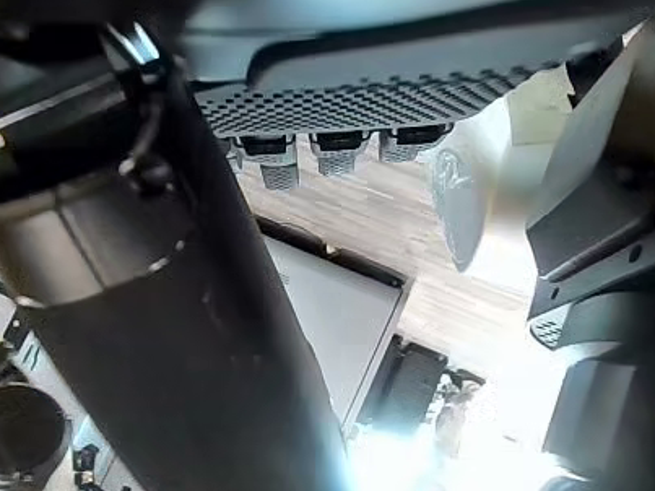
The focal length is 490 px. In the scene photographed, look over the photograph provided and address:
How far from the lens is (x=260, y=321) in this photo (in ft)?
0.218

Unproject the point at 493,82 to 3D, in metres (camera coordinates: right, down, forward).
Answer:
(0.021, -0.020, 0.068)

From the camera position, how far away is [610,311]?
0.105 m

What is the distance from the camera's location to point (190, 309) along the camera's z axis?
0.195 ft

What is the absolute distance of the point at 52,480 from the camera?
286 millimetres

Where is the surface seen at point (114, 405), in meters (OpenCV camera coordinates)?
(-0.028, 0.021, 0.062)

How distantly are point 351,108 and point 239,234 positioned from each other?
0.093ft

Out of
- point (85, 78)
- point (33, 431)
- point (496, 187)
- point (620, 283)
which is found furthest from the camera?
point (33, 431)

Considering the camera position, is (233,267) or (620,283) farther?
(620,283)

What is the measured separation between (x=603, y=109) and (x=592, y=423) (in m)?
0.065

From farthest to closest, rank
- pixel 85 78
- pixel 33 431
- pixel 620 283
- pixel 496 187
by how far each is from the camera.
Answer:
pixel 33 431 → pixel 496 187 → pixel 620 283 → pixel 85 78

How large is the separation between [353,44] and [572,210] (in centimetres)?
7.9

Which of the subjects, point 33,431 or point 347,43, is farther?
point 33,431

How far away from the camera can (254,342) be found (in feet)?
0.215

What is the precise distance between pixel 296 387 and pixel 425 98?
0.046m

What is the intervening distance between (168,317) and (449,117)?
56 millimetres

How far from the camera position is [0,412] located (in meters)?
0.274

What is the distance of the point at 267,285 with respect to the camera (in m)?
0.068

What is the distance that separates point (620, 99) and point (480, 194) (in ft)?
0.373

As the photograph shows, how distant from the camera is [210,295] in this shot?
0.060 meters

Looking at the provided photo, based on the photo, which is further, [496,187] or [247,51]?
[496,187]

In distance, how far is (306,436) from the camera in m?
0.075

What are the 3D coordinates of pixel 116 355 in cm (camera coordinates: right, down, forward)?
(-2.6, 1.4, 5.9)
